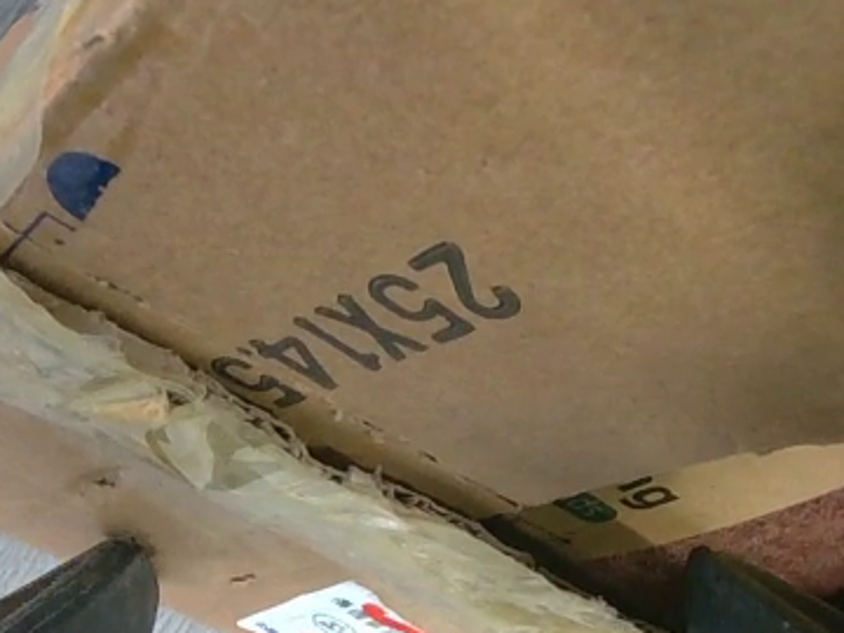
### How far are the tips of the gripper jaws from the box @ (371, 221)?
About 7.4cm.

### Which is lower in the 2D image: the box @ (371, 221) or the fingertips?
The fingertips.

